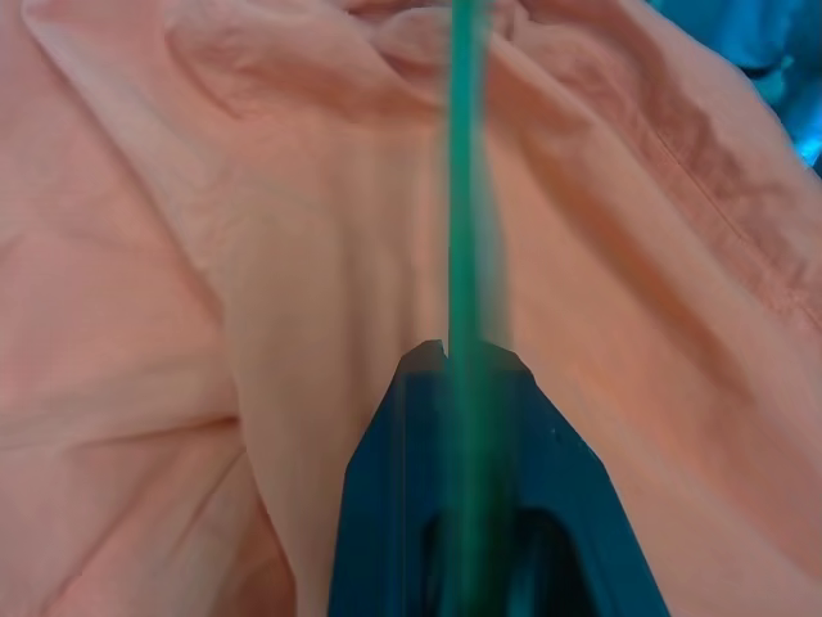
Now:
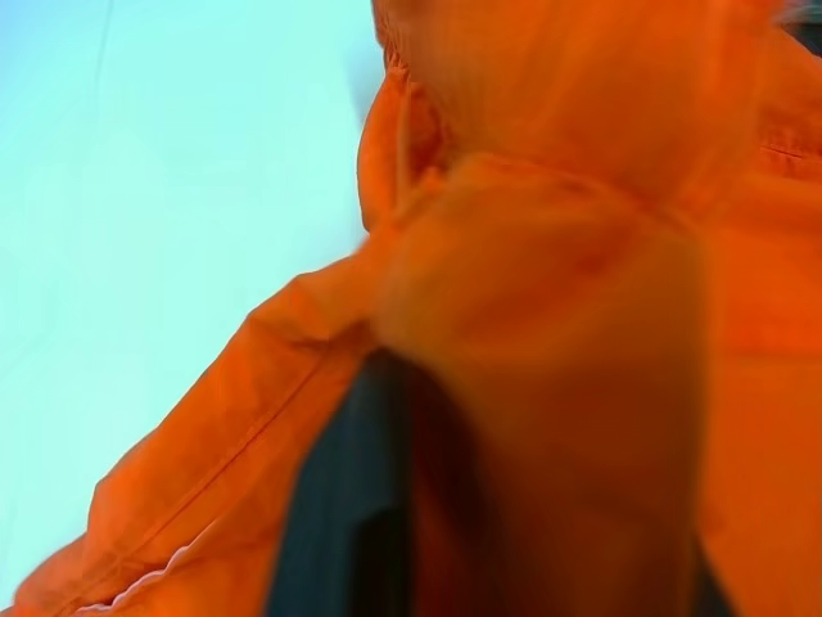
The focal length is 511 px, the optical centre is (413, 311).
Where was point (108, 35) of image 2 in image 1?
out of view
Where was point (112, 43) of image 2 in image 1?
out of view
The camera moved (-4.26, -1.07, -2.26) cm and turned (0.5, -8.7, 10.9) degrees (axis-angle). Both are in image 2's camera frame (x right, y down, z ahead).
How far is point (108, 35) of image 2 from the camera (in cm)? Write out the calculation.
Same point in image 1: out of view, so can't triangulate
Depth by eye: about 40.6 cm
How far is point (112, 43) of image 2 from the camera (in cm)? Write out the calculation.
Same point in image 1: out of view, so can't triangulate
Depth by eye: about 39.9 cm
